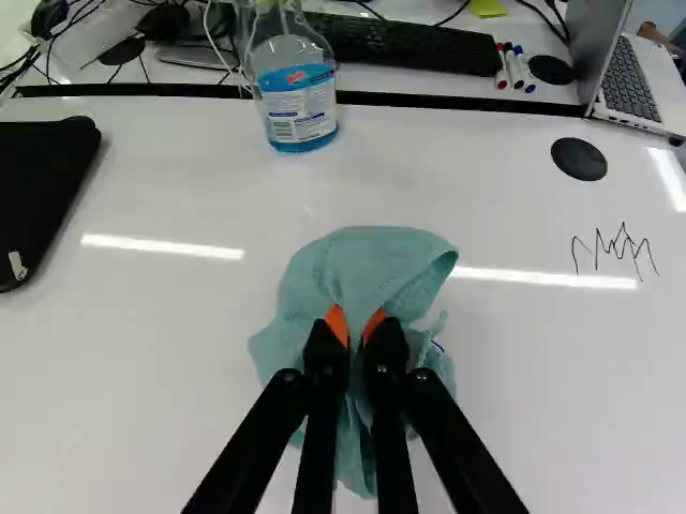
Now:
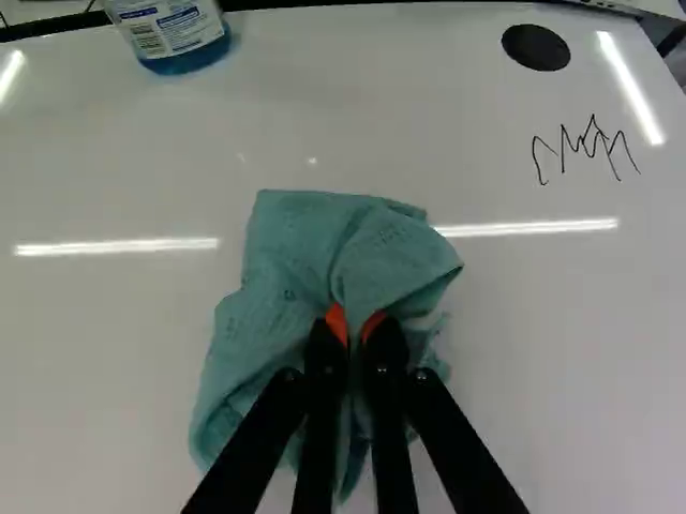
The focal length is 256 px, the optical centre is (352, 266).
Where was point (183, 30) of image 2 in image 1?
[310, 127]
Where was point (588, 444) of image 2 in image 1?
[604, 498]
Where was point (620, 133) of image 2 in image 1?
[645, 240]
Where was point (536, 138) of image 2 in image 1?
[575, 238]
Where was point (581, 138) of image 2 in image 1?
[612, 242]
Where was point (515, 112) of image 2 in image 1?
[558, 214]
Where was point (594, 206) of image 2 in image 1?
[620, 301]
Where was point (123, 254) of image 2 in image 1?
[250, 294]
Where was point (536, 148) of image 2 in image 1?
[575, 247]
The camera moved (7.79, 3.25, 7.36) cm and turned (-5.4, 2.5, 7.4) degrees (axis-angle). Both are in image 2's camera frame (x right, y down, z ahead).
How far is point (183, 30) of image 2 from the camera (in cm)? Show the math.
Match in image 1: (310, 127)
Lens distortion: too large to triangulate
Depth by eye: about 26.5 cm
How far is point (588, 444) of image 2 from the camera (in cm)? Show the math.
Match in image 1: (604, 498)
Lens distortion: too large to triangulate
Depth by eye: about 18.7 cm
